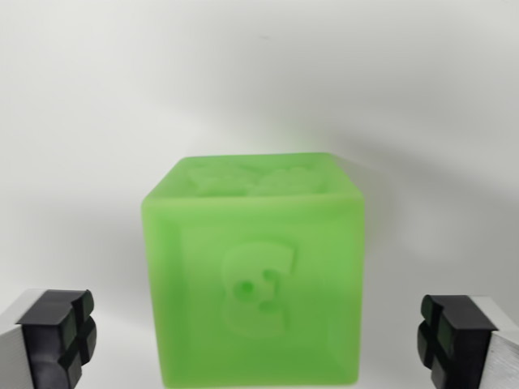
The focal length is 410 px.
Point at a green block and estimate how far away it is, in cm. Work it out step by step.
Location: (255, 237)
Edge pixels: (149, 272), (361, 267)
Size in pixels = sqrt((361 - 149)^2 + (272 - 267)^2) = 212 px
Physical size: about 5.1 cm
Distance = focal length * physical size / size in pixels = 410 * 5.1 / 212 = 9.9 cm
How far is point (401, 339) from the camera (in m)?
0.165
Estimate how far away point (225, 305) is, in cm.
10.3
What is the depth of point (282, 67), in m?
0.136
